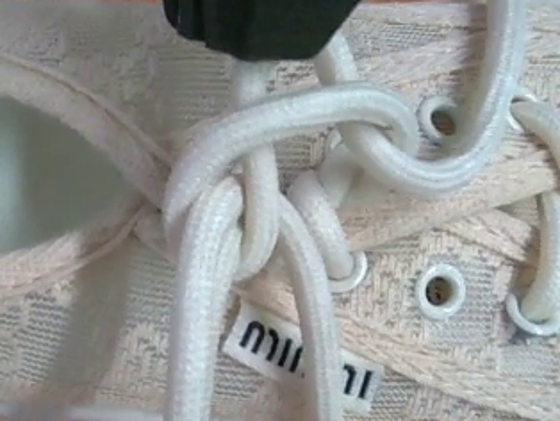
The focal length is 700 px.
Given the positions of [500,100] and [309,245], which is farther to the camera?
[500,100]

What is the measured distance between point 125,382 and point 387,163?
1.95 inches

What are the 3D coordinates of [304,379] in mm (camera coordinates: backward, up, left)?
(-108, -26, -4)

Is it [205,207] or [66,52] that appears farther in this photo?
[66,52]

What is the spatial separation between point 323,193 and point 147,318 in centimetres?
3.1

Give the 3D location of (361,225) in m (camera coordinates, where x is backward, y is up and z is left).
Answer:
(-0.109, -0.003, -0.012)

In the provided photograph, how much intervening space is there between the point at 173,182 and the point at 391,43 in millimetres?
54

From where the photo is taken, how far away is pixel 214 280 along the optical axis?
0.081 meters

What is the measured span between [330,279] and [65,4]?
0.060m

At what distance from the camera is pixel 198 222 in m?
0.081

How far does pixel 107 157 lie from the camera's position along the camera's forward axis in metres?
0.104

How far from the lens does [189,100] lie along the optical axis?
109mm

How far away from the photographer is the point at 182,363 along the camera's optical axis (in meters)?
0.078

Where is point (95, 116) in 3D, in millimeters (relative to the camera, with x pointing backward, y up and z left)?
(-103, 14, 27)

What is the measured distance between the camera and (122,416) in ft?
0.353

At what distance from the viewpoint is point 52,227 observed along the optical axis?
108mm

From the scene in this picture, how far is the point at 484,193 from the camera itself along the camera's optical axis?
0.117 m

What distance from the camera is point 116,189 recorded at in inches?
4.14

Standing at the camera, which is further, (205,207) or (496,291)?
(496,291)

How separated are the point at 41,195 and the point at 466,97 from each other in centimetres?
7.0
